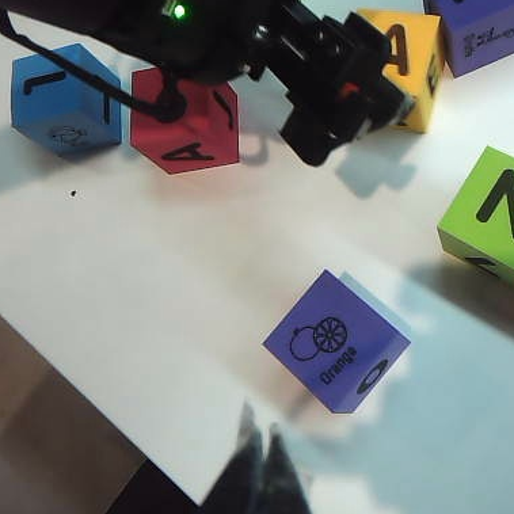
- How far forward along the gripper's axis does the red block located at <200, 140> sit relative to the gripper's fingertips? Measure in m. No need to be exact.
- 0.29 m forward.
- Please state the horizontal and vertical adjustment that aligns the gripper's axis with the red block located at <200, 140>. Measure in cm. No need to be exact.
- Aligning the claw with the red block located at <200, 140> in gripper coordinates takes 7 cm to the left and 8 cm down.
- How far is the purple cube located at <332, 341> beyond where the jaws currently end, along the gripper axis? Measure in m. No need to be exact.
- 0.17 m from the fingertips.
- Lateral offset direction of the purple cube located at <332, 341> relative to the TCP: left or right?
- Easy: right.
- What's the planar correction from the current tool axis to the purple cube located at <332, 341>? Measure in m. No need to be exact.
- It's 0.01 m to the right and 0.14 m down.
